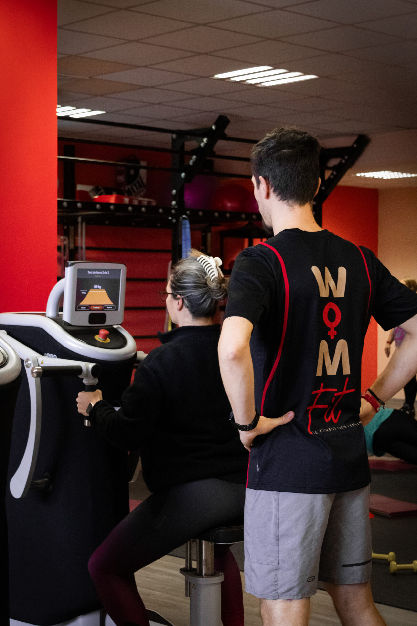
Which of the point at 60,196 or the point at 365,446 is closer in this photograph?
the point at 365,446

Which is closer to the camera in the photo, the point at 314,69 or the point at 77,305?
the point at 77,305

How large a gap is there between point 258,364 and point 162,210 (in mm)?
5147

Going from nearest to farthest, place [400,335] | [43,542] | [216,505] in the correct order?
[216,505] < [43,542] < [400,335]

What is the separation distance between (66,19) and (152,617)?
10.7ft

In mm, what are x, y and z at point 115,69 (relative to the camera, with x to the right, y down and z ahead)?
(-681, -1778, 5297)

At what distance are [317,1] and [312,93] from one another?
82.0 inches

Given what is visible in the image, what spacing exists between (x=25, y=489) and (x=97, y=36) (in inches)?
128

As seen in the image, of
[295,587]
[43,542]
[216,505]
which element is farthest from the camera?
[43,542]

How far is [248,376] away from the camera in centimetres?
153

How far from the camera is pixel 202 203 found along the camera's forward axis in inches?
301

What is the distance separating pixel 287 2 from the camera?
388 cm

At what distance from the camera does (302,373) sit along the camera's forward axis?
5.24 ft

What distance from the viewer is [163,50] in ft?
15.8

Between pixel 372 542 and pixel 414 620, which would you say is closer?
pixel 414 620

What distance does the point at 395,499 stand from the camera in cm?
455

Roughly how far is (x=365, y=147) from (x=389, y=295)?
21.2 ft

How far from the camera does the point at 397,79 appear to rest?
5488 mm

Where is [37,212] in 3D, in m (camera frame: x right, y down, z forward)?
(-0.72, -0.42, 3.04)

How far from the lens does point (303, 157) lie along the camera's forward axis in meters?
1.63

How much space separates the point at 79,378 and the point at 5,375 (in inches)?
32.6

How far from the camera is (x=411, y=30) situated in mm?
4363

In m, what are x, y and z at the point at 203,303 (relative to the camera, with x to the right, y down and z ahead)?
(-0.01, -0.03, 2.13)
